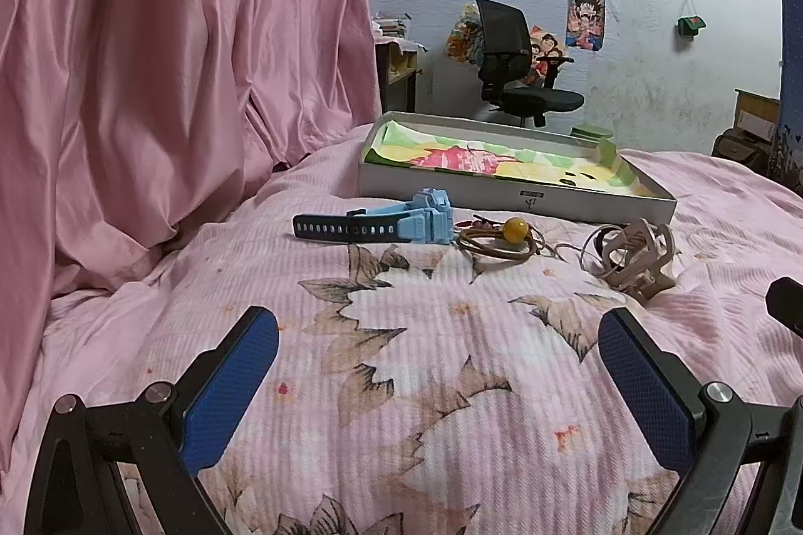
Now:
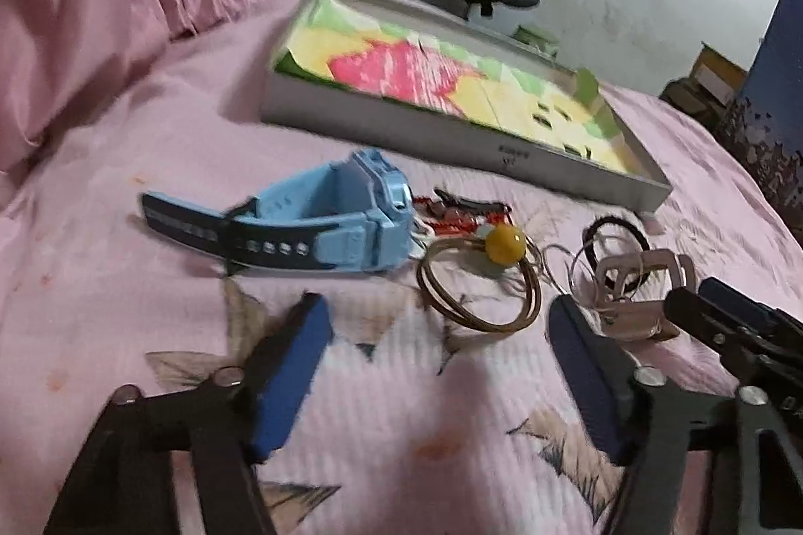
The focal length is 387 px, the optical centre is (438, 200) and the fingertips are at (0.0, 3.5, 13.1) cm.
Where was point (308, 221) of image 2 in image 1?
[393, 213]
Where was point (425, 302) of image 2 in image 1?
[460, 248]
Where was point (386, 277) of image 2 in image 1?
[438, 242]
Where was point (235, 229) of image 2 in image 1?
[353, 222]
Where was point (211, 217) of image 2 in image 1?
[340, 217]
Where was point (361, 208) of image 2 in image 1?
[421, 207]
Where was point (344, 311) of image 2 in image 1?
[414, 252]
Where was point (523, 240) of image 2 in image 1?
[529, 226]
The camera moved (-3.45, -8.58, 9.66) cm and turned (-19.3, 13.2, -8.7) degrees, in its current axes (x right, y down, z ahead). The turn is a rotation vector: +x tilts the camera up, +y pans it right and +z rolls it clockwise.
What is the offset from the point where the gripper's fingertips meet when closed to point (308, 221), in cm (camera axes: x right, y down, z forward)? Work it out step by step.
Match in image 1: (393, 213)
Lens distortion: small
Without the rotation = (393, 213) rotated by (19.3, -13.2, 8.7) degrees = (302, 60)
Parallax in y = 60 - 221 = -161 px
Pixels from centre = 60 - 200 = -140 px
Depth = (focal length * move down - pixels from centre * move ahead) / parallax = (387 * (-8.58) - (-140) * 9.66) / (-161) = (-3320.46 - (-1352.4)) / (-161) = -1968.06 / (-161) = 12.2 cm
Right of the camera: about -4.3 cm
Down from the camera: about 0.7 cm
From the fingertips = (right, down, depth) - fingertips = (-4.3, 0.7, 12.2) - (0.0, 3.5, 13.1) = (-4.3, -2.8, -0.9) cm
Would the fingertips close on that exact spot? no
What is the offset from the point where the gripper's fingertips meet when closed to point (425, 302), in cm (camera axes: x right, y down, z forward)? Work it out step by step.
Match in image 1: (460, 248)
Lens distortion: small
Without the rotation = (460, 248) rotated by (19.3, -13.2, 8.7) degrees = (372, 112)
Parallax in y = 112 - 302 = -190 px
Pixels from centre = 112 - 200 = -88 px
Depth = (focal length * move down - pixels from centre * move ahead) / parallax = (387 * (-8.58) - (-88) * 9.66) / (-190) = (-3320.46 - (-850.08)) / (-190) = -2470.38 / (-190) = 13.0 cm
Right of the camera = (x - centre x) * depth / focal length = (425 - 438) * 13.0 / 387 = -0.4 cm
Down from the camera = (y - centre y) * depth / focal length = (302 - 200) * 13.0 / 387 = 3.4 cm
From the fingertips = (right, down, depth) - fingertips = (-0.4, 3.4, 13.0) - (0.0, 3.5, 13.1) = (-0.4, -0.1, -0.1) cm
Would the fingertips close on that exact spot? yes
